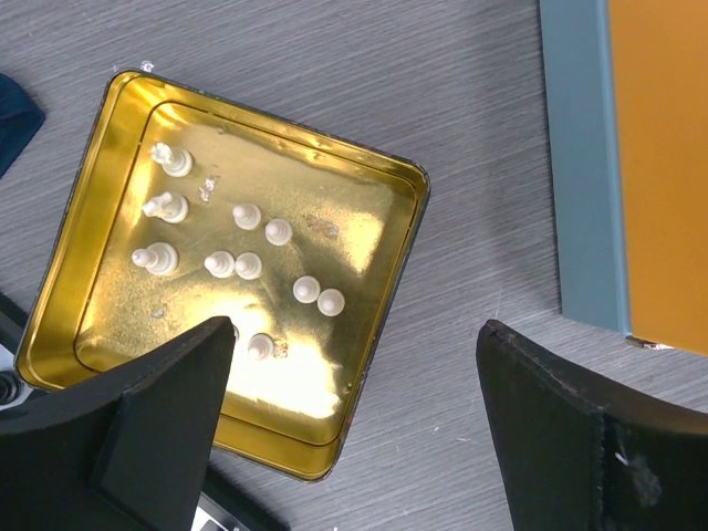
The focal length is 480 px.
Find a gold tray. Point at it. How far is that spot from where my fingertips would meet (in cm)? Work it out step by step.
Where the fingertips would meet: pixel (350, 329), depth ≈ 14.9 cm
Gold tray: pixel (347, 193), depth ≈ 28.6 cm
Forward = object depth − fingertip depth = 28.6 − 14.9 = 13.7 cm
Right of the fingertips ≈ -0.4 cm
Down from the fingertips ≈ -6.5 cm
Straight-line distance = √(forward² + right² + down²) = √(13.7² + (-0.4)² + (-6.5)²) = 15.2 cm
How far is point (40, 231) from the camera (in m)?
0.290
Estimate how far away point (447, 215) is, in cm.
29.0
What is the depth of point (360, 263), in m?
0.286
